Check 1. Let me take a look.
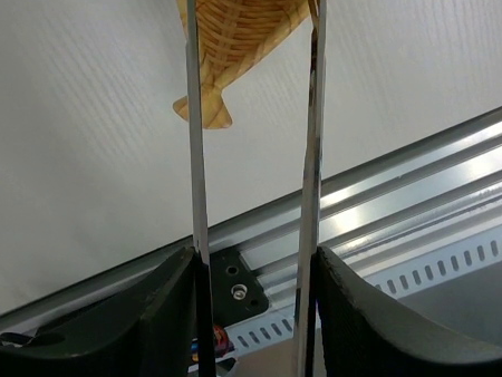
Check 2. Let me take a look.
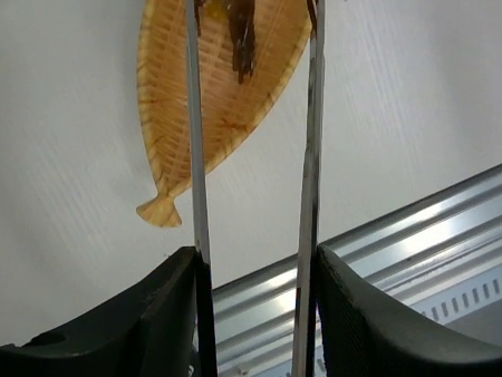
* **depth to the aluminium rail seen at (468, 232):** 40.3 centimetres
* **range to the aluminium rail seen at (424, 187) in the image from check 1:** 32.6 centimetres
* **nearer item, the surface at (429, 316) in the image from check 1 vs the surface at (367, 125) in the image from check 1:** the surface at (367, 125) in the image from check 1
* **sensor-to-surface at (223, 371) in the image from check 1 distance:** 41.6 centimetres
